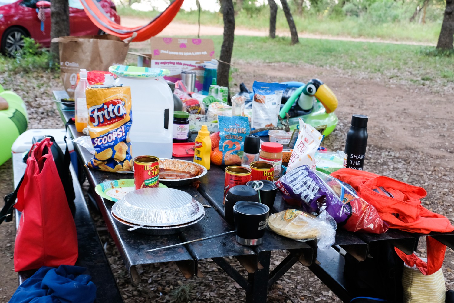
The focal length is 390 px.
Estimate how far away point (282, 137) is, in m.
2.17
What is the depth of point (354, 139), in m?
1.71
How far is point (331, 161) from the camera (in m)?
1.81
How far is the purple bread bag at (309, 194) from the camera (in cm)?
134.8
